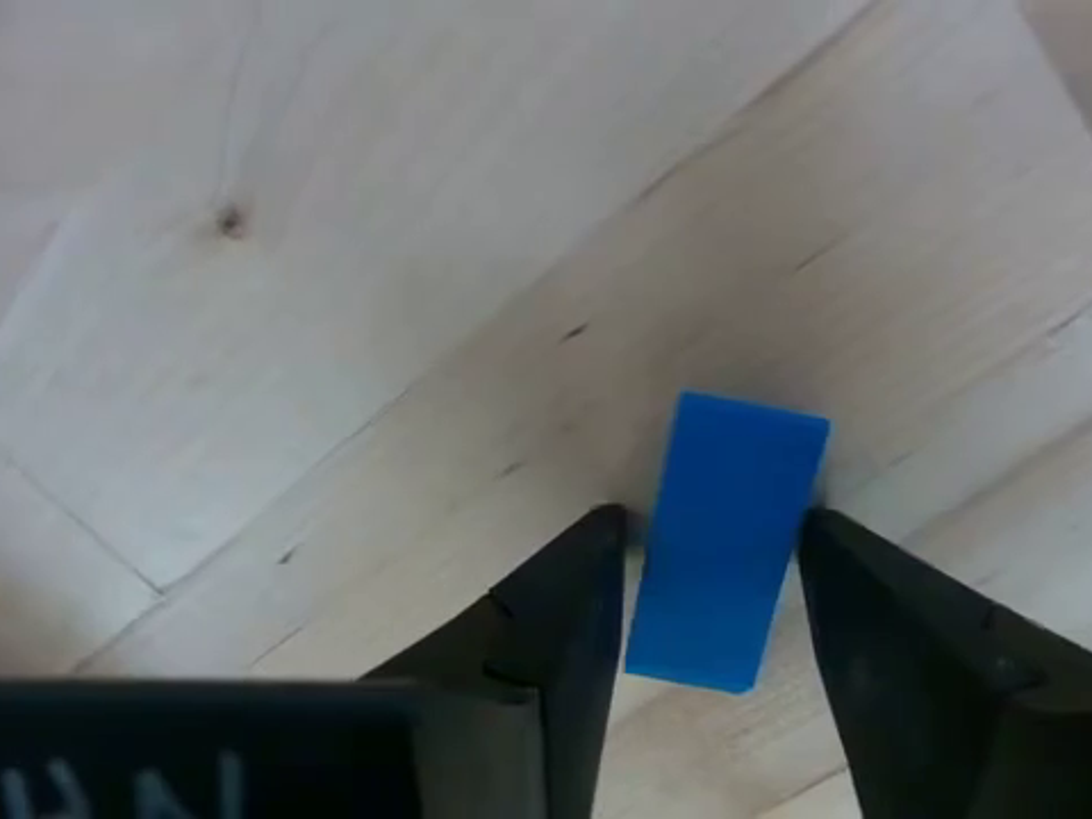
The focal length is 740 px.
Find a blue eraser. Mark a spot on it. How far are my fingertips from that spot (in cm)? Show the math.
Where the fingertips would meet: at (718, 546), depth ≈ 11.0 cm
Blue eraser: at (729, 542), depth ≈ 9.7 cm
Forward = object depth - fingertip depth = 9.7 - 11.0 = -1.3 cm
Right of the fingertips ≈ 0.0 cm
Down from the fingertips ≈ -0.3 cm
Distance = √(forward² + right² + down²) = √((-1.3)² + 0.0² + (-0.3)²) = 1.3 cm
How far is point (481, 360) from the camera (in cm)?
9.8
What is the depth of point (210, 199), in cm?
9.2
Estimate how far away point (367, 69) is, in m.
0.086
